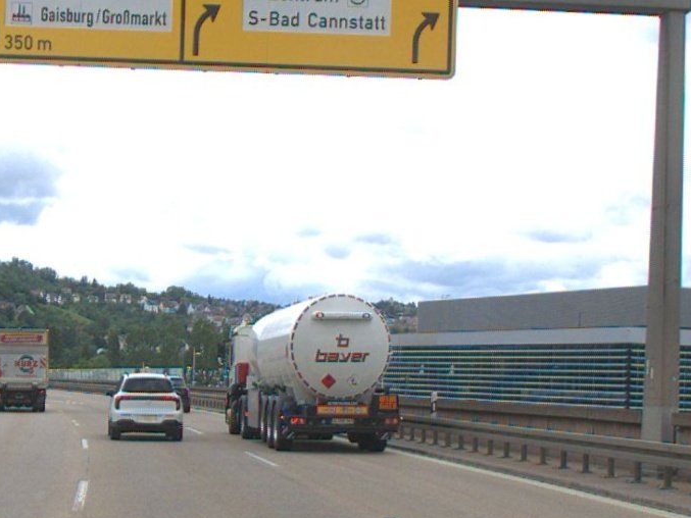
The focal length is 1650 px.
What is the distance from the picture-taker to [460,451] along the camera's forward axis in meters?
35.6

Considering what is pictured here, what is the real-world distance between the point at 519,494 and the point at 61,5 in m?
10.3

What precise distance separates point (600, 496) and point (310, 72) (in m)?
8.01

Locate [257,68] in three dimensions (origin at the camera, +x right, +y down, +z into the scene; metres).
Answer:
(-1.41, -2.90, 26.61)

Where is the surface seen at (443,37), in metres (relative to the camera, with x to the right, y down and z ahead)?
(1.52, -3.37, 27.08)

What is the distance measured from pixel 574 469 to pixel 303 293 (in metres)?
8.93

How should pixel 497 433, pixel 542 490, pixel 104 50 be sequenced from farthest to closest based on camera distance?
pixel 497 433 → pixel 104 50 → pixel 542 490

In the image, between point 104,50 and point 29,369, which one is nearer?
point 104,50

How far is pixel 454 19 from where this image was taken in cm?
2712

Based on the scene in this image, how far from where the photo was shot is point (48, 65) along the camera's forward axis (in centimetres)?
2619

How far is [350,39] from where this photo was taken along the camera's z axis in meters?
26.9

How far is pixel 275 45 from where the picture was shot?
87.6ft

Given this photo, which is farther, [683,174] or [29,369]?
[29,369]

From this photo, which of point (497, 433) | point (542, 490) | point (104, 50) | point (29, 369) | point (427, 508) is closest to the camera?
point (427, 508)

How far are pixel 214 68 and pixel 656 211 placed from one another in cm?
759

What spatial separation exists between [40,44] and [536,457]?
12876 millimetres

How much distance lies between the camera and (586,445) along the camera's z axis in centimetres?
2725

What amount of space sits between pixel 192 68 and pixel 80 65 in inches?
70.7

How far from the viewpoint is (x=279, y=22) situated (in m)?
26.7

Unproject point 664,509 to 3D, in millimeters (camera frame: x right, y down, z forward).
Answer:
(3872, 2945, 20790)

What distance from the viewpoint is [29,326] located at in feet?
233

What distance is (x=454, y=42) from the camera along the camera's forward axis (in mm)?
27114
